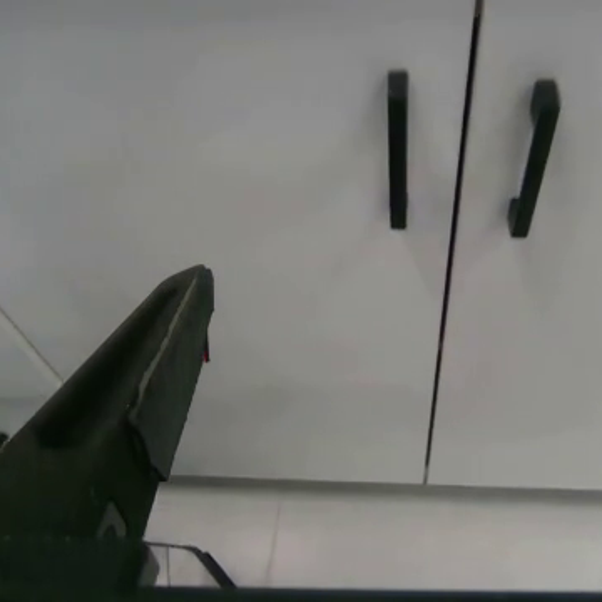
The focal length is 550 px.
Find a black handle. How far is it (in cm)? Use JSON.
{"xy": [545, 92], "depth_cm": 30.1}
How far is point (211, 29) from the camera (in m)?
0.291
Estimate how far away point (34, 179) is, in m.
0.377
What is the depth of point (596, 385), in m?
0.500
